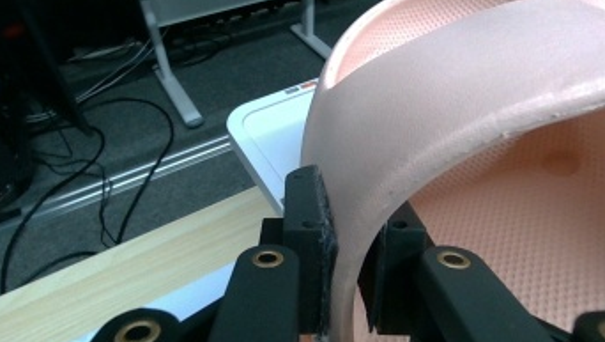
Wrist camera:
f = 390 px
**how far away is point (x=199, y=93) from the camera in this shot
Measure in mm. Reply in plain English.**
In camera coordinates, point (x=199, y=93) has a depth of 1697 millimetres.

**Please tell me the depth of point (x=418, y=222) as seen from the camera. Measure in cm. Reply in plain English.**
Point (x=418, y=222) lies at roughly 7.9 centimetres from the camera.

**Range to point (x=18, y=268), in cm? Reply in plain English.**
The range from the camera to point (x=18, y=268) is 112.2 centimetres.

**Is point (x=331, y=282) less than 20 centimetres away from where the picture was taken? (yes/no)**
yes

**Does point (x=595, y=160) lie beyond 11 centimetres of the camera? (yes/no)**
yes

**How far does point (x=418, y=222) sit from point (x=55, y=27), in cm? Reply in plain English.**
Taking depth into account, point (x=55, y=27) and point (x=418, y=222) are 219.9 centimetres apart.

